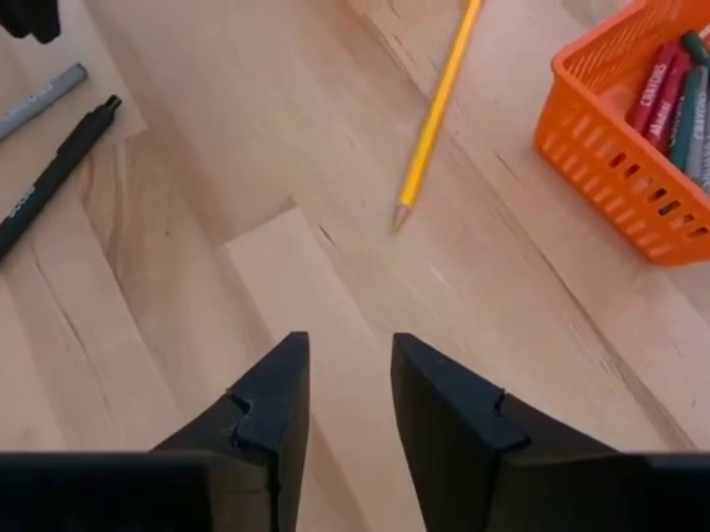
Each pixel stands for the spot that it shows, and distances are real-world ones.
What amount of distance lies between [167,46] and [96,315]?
0.16 m

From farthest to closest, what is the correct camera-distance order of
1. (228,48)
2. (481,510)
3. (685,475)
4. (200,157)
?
(228,48) → (200,157) → (481,510) → (685,475)

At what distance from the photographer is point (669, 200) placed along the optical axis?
0.21 m

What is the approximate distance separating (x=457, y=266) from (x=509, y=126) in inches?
3.46

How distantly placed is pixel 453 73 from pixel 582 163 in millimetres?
84

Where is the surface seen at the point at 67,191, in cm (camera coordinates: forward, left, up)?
(22.7, 14.3, 3.7)

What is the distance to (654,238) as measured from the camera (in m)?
0.23

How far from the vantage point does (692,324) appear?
0.776 ft

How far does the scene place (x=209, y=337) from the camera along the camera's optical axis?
0.21 metres

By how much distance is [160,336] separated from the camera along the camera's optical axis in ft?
0.68

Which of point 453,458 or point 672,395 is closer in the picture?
point 453,458

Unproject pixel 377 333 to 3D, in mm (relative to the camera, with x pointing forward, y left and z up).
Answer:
(219, -10, -30)

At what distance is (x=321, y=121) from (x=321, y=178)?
0.111 ft

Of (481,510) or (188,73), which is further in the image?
(188,73)

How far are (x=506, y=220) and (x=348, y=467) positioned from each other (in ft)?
0.46

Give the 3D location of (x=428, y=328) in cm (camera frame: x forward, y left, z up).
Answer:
(22.2, -3.2, -2.8)

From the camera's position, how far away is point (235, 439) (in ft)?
0.20

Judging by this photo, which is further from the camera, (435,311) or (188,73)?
(188,73)

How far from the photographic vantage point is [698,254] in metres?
0.22

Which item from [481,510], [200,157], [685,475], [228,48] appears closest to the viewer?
[685,475]

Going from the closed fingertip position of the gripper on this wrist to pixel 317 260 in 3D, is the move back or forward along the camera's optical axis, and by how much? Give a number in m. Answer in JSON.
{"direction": "forward", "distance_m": 0.118}

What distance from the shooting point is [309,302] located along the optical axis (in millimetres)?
220

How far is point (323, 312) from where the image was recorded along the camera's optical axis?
0.22 metres

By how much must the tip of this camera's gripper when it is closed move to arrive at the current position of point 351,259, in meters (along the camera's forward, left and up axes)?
(0.120, 0.003, 0.023)

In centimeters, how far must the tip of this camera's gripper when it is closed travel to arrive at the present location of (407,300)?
11.8

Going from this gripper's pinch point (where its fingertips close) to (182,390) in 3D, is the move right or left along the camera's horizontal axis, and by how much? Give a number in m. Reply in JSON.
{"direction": "left", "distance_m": 0.074}

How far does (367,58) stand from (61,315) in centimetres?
20.8
